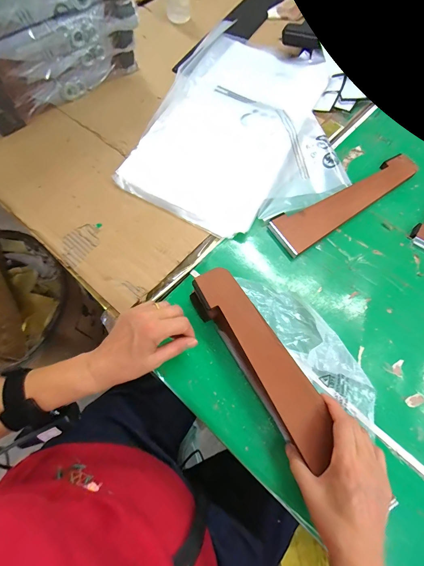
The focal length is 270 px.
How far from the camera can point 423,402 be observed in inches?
15.41

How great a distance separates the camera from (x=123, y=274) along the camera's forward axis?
0.450m

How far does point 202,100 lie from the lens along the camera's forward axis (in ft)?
1.932

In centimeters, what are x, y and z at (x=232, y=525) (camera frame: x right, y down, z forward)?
(3.0, 35.1, 39.6)

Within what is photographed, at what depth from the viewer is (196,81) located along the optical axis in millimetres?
613

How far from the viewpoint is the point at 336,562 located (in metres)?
0.259

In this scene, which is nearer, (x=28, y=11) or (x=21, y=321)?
(x=28, y=11)

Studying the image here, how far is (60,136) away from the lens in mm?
561

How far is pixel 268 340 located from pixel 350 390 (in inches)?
5.70

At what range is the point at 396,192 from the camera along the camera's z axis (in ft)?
1.767

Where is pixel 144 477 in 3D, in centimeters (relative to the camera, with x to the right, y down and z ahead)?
(-9.0, 25.7, 36.1)

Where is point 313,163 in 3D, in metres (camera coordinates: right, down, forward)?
(0.203, -0.237, 0.544)

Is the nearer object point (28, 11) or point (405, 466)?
point (405, 466)

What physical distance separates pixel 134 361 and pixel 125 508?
0.477 ft

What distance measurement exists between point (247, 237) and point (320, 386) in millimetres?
269

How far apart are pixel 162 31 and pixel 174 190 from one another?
0.492 meters

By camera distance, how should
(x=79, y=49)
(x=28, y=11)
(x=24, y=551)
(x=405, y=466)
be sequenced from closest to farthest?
(x=24, y=551) < (x=405, y=466) < (x=28, y=11) < (x=79, y=49)

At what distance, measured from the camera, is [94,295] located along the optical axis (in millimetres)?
452

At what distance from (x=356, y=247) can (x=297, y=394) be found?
0.958 ft

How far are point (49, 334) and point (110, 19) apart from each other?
0.646 m

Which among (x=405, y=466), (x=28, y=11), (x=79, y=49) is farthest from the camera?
(x=79, y=49)

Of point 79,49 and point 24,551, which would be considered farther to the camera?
point 79,49

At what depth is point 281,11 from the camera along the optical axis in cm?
73.2
